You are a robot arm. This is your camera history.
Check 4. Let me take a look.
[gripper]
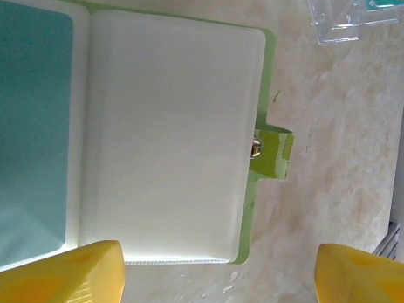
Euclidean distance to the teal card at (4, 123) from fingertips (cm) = 7.9
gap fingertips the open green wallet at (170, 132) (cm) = 5.7
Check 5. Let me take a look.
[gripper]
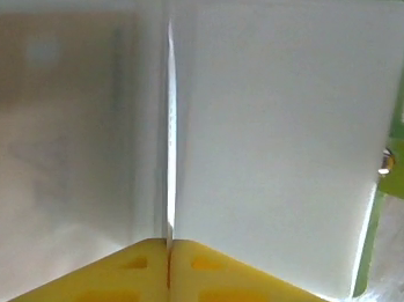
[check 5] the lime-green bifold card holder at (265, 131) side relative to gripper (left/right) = right
